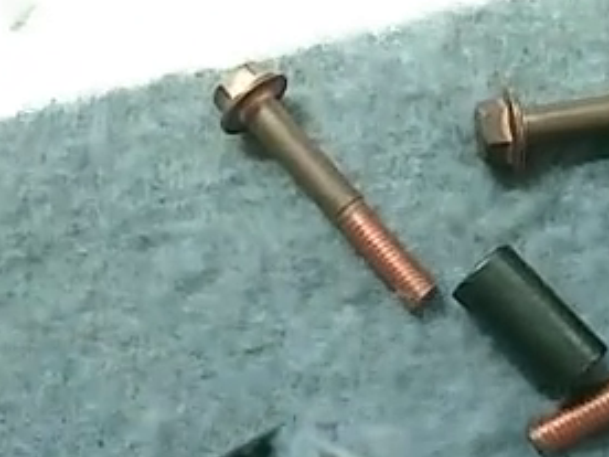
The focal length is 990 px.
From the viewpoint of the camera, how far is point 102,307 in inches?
10.21

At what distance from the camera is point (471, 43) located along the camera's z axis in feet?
0.848

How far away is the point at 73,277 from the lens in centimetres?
26.3

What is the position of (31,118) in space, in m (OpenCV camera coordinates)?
(-0.074, -0.030, 0.277)

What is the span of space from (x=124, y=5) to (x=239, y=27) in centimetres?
3.4

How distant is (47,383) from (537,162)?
137 mm

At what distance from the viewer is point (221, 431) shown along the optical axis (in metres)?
0.245

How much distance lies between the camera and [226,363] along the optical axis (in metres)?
0.249

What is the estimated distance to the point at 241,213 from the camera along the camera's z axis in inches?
10.18

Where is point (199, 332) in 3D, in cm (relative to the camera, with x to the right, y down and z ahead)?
(-2.7, 2.6, 25.2)

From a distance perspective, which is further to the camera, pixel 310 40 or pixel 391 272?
pixel 310 40

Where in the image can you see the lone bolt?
(325, 184)

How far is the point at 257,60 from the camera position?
268 mm

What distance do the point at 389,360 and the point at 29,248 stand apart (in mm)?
101

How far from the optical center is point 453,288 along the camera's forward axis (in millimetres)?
243

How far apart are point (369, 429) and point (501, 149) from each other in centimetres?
7.4

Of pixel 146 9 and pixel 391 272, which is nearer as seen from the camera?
pixel 391 272
